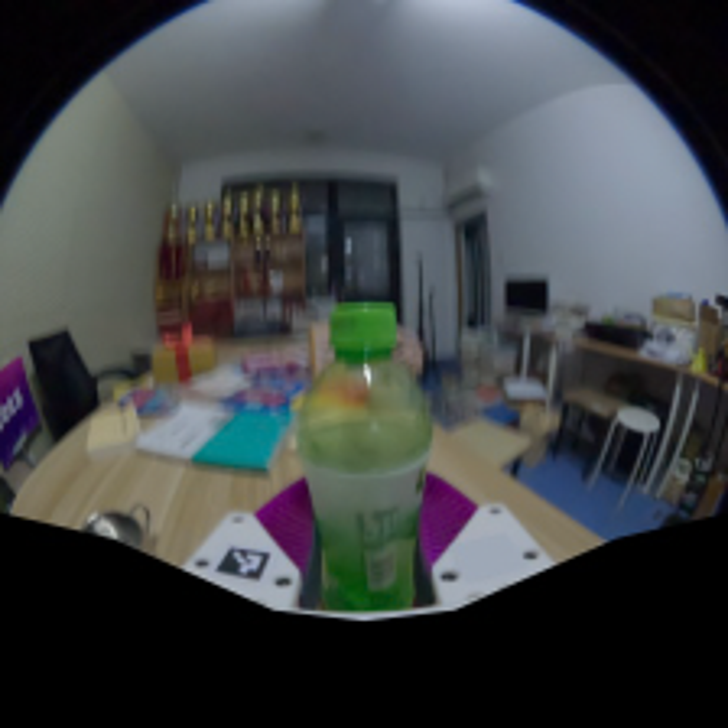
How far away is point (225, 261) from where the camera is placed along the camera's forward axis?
8.848 ft

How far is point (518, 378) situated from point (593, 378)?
71.9 centimetres

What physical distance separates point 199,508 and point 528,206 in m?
2.959

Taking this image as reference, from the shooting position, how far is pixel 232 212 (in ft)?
8.616

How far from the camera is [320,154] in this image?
288.2 cm

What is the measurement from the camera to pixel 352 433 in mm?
88

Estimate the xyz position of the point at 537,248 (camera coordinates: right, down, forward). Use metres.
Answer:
(1.561, -1.033, 2.073)

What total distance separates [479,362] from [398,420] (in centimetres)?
226.4

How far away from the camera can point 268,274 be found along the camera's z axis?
9.436 feet

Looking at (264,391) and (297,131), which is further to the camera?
(297,131)

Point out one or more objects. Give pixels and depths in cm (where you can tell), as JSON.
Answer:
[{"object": "cluttered wooden table", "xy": [131, 456]}, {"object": "green-capped bottle", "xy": [365, 456], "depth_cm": 8.7}]

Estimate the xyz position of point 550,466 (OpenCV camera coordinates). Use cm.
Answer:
(114.8, 64.5, 139.3)

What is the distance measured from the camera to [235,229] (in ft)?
8.757

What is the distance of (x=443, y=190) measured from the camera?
11.436ft

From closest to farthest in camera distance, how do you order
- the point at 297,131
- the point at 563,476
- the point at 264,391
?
the point at 264,391, the point at 563,476, the point at 297,131

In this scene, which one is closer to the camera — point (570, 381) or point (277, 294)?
point (570, 381)

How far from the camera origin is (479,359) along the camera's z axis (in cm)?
216.4

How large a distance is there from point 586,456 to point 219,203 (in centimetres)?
421.8
